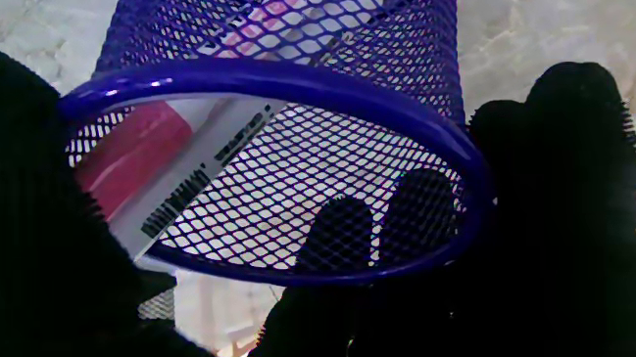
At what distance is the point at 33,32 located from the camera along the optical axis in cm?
19.8

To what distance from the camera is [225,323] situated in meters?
0.59

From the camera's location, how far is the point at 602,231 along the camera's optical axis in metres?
0.09

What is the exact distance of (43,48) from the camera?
0.20 metres

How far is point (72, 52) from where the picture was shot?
20.9 cm

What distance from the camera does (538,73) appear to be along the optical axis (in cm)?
25.9

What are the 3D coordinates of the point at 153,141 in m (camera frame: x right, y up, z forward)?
(-0.028, 0.006, 0.094)

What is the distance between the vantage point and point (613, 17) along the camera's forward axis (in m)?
0.23

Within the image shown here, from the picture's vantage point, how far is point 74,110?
84 millimetres

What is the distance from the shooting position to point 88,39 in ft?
0.67
